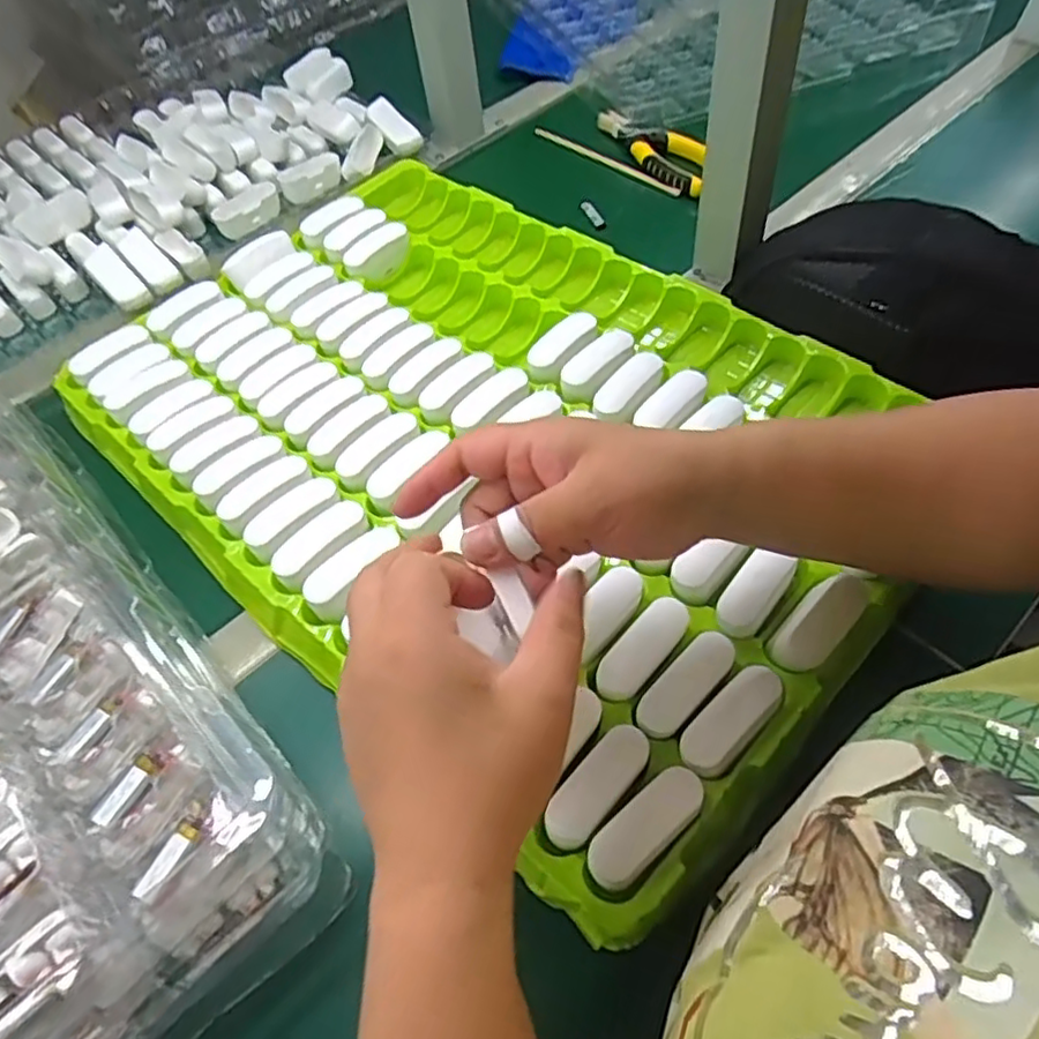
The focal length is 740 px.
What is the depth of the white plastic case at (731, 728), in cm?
37.0
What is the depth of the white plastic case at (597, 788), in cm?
36.6
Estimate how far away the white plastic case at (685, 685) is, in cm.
39.8
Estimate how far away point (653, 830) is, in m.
0.34
